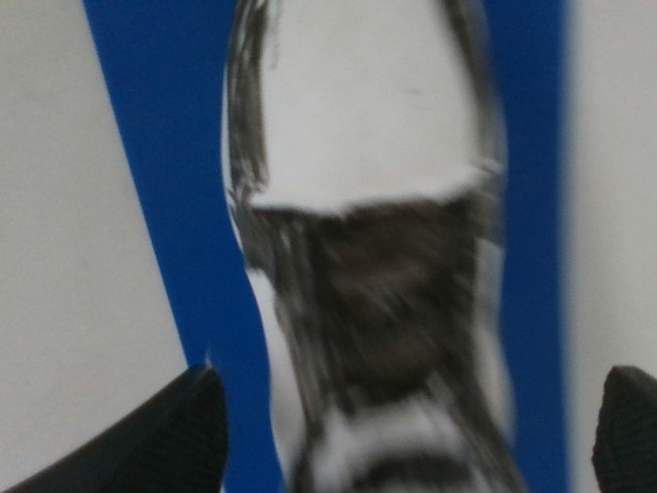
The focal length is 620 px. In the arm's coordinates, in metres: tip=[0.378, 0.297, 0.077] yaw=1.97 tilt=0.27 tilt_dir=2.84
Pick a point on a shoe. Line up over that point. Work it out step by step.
Shoe: at (368, 125)
Going straight down, the gripper lands at: (406, 411)
Error right in the picture ≈ -0.006 m
Error up in the picture ≈ 0.056 m
Picture right, in the arm's axes = (cos(yaw), sin(yaw)) = (cos(1.97), sin(1.97)) = (-0.389, 0.921)
Picture up, in the arm's axes = (-sin(yaw), cos(yaw)) = (-0.921, -0.389)
Move = error right × picture right + error up × picture up = -0.006 × (-0.389, 0.921) + 0.056 × (-0.921, -0.389) = (-0.049, -0.027) m
New position = tip + move = (0.378, 0.297) + (-0.049, -0.027) = (0.329, 0.270) m
Distance to move = √((-0.049)² + (-0.027)²) = 0.056 m
Lined up before the move (within 0.02 m)? 0.056 ≥ 0.02, so no
